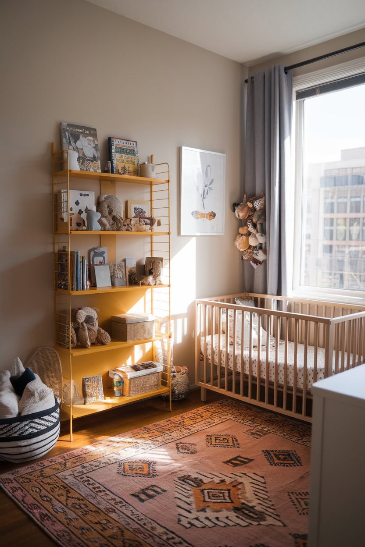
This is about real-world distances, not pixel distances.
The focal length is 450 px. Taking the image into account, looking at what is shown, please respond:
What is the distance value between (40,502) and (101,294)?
1339 mm

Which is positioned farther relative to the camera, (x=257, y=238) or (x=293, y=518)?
(x=257, y=238)

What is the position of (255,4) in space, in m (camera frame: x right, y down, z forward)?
(0.46, -1.70, 2.85)

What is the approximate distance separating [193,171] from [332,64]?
50.3 inches

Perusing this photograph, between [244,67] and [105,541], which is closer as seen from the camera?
[105,541]

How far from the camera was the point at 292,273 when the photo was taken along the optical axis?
12.1 ft

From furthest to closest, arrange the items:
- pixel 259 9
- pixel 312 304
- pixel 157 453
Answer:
pixel 312 304, pixel 259 9, pixel 157 453

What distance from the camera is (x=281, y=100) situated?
11.6 ft

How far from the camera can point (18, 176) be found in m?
2.60

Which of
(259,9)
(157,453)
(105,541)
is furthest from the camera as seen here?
(259,9)

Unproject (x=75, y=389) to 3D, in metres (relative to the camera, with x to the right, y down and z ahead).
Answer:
(-0.69, 0.74, 2.90)

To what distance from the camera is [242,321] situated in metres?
3.03

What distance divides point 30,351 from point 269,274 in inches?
76.6

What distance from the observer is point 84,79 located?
2.85m

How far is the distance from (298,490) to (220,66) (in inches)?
124

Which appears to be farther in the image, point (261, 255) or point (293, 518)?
point (261, 255)

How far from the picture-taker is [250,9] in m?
2.92

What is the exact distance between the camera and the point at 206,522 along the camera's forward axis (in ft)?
6.14

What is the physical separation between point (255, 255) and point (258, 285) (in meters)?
0.27

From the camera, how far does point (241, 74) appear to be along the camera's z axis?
3.87 m

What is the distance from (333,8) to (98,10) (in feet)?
4.92

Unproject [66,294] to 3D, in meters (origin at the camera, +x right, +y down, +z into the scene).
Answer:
(-0.72, 0.13, 2.80)

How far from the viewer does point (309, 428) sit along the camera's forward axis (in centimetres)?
282
